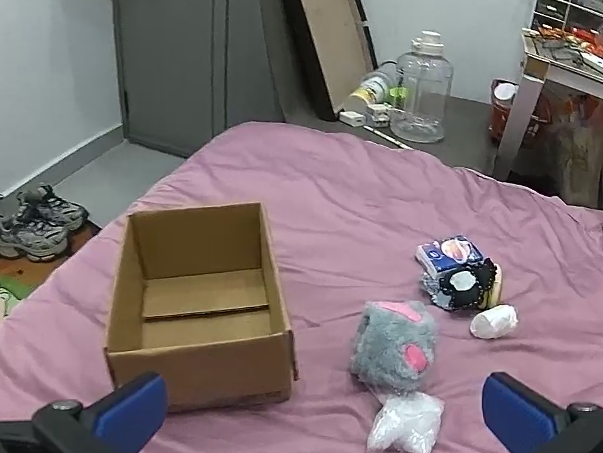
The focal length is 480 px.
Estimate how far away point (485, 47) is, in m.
1.13
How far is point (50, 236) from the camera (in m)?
1.21
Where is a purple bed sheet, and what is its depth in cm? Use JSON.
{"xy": [558, 251], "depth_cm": 64.5}
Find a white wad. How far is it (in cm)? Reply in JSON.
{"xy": [494, 321], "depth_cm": 47.8}
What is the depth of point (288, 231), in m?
0.66
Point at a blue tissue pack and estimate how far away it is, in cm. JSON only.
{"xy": [449, 254], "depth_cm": 60.0}
